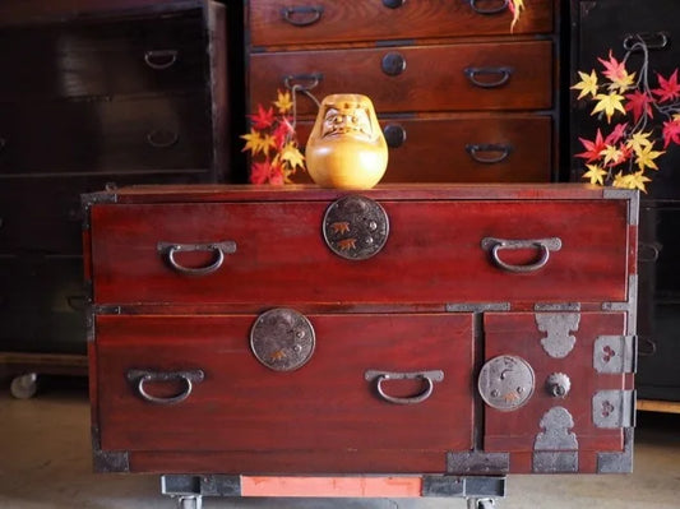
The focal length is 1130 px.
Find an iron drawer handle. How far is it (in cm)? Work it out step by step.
Pixel: (405, 376)
Opposite edges: (364, 376), (443, 379)
Span in pixels = sqrt((443 - 364)**2 + (379 - 376)**2) = 79 px
Real span ~ 16.0 cm
Depth = focal length * real span / span in pixels = 1130 * 16.0 / 79 = 228.9 cm
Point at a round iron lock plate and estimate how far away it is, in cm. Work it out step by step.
Pixel: (355, 227)
Opposite edges: (324, 220), (387, 235)
Span in pixels = sqrt((387 - 324)**2 + (235 - 220)**2) = 65 px
Real span ~ 12.8 cm
Depth = focal length * real span / span in pixels = 1130 * 12.8 / 65 = 222.5 cm
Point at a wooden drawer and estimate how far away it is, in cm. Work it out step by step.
Pixel: (328, 276)
Opposite edges: (95, 253), (627, 249)
Span in pixels = sqrt((627 - 95)**2 + (253 - 249)**2) = 532 px
Real span ~ 107.0 cm
Depth = focal length * real span / span in pixels = 1130 * 107.0 / 532 = 227.3 cm
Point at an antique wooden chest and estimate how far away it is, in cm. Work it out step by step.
Pixel: (362, 329)
Opposite edges: (91, 329), (634, 329)
Span in pixels = 634 - 91 = 543 px
Real span ~ 110.0 cm
Depth = focal length * real span / span in pixels = 1130 * 110.0 / 543 = 228.9 cm
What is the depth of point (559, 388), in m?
2.285
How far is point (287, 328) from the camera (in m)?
2.286
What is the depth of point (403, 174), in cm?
293.4
